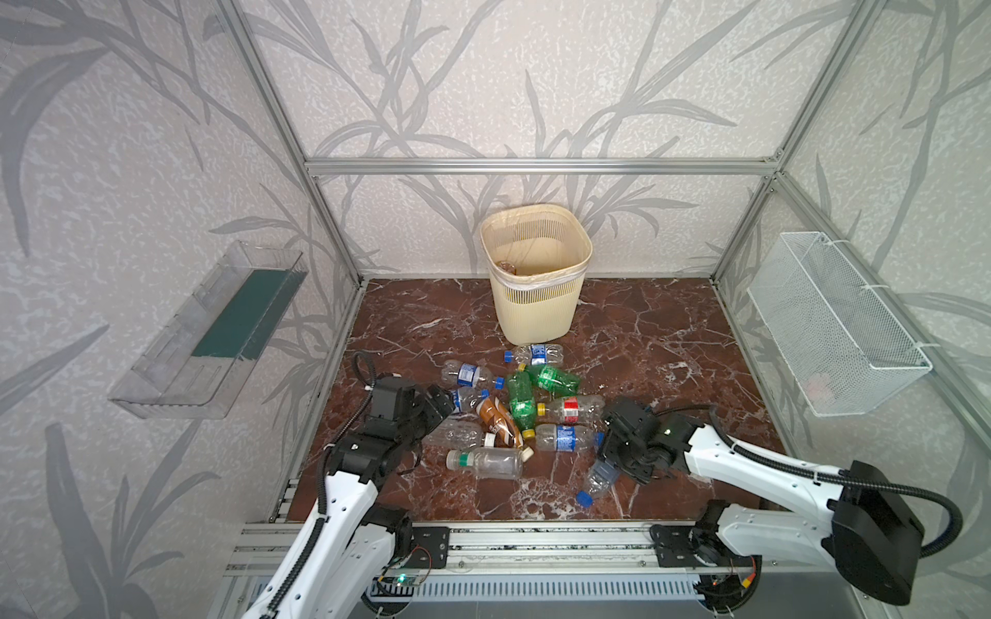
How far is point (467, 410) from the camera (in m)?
0.923
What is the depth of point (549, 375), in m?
0.941
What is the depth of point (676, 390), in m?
0.984
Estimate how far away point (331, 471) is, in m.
0.517
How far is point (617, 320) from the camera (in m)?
1.131
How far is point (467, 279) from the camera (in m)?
1.240
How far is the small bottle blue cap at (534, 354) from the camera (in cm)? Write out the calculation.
Edges: (503, 354), (564, 354)
True size ≈ 16.5 cm
Apparent size = 564 − 503 = 61 px
Focal length ≈ 380 px
Depth = focal length × true size / apparent size = 380 × 16.5 / 61 = 102.8 cm
